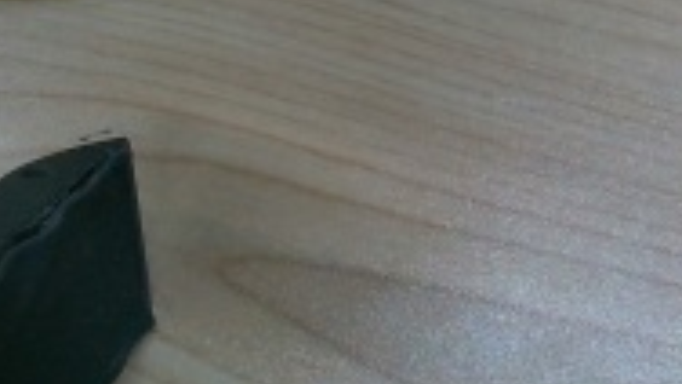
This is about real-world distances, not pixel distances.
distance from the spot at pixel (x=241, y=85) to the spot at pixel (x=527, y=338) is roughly 5.0 centimetres
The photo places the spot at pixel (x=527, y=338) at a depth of 9.1 centimetres.
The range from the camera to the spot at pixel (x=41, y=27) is 11.7 centimetres.
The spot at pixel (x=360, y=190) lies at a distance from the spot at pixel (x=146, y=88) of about 3.3 centimetres.
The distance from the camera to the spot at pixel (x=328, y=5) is 11.2 centimetres.
